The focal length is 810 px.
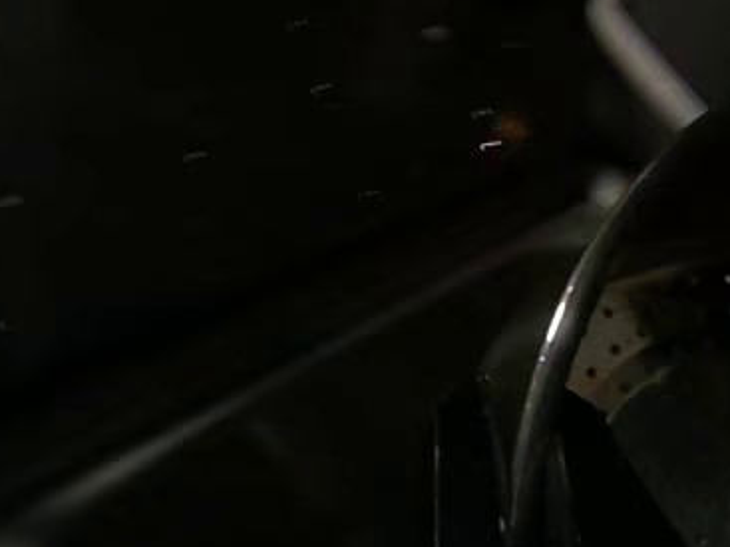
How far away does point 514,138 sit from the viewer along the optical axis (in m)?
0.363

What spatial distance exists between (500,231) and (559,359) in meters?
0.244

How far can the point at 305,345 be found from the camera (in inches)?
10.15

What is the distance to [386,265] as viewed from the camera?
0.942 feet

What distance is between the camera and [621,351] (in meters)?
0.140

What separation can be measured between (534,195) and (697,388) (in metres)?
0.204

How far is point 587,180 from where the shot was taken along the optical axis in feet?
1.192

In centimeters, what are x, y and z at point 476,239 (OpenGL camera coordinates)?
(4.4, 1.3, -31.3)

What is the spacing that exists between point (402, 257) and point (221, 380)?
3.39 inches

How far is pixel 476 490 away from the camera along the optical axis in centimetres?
7.6

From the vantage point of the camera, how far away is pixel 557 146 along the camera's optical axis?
37.1cm

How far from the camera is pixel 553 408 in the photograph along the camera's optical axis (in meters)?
0.080

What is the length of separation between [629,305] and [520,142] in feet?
0.767

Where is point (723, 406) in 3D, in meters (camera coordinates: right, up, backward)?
(0.068, -0.025, -0.146)

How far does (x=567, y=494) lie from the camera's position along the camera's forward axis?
7.5cm

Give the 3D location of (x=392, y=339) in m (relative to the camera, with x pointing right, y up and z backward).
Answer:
(0.010, -0.022, -0.275)

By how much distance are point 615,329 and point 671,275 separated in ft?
0.046
